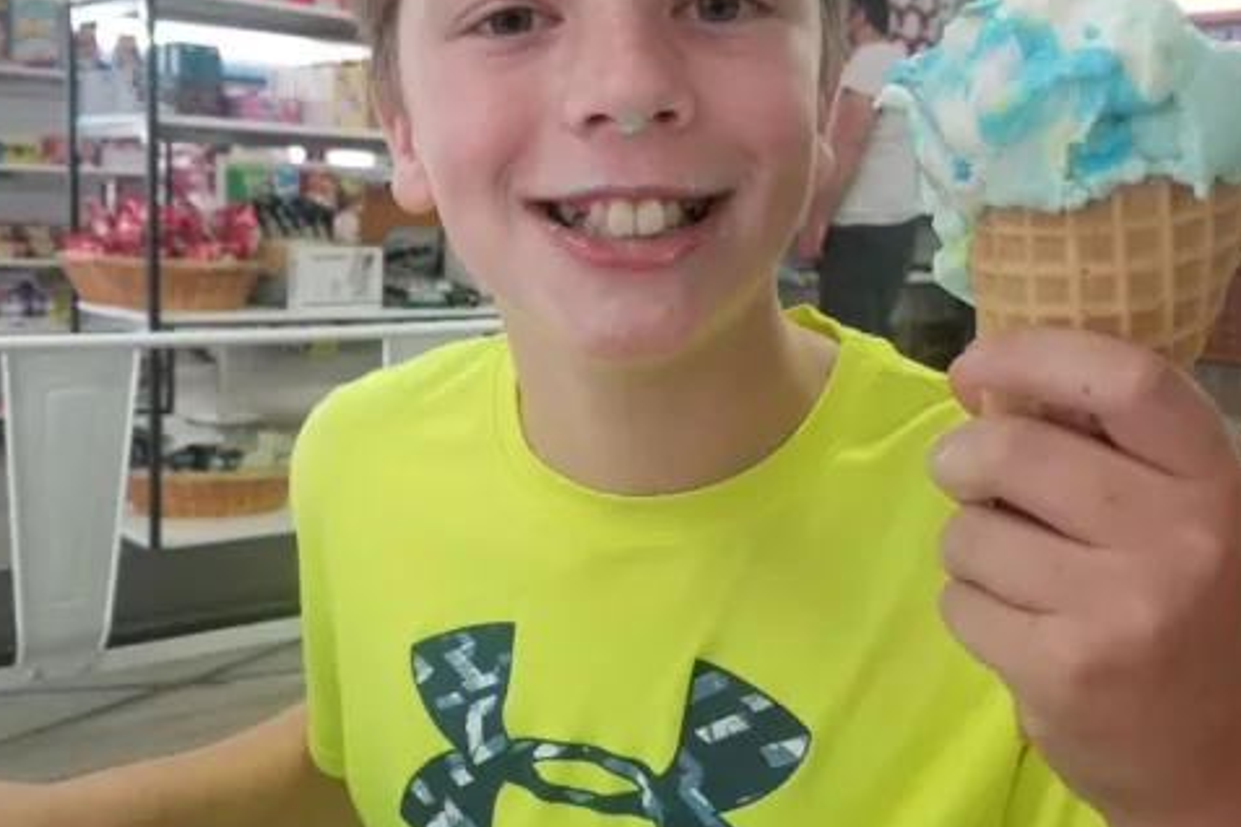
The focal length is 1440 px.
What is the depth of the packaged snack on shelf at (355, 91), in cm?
539.1
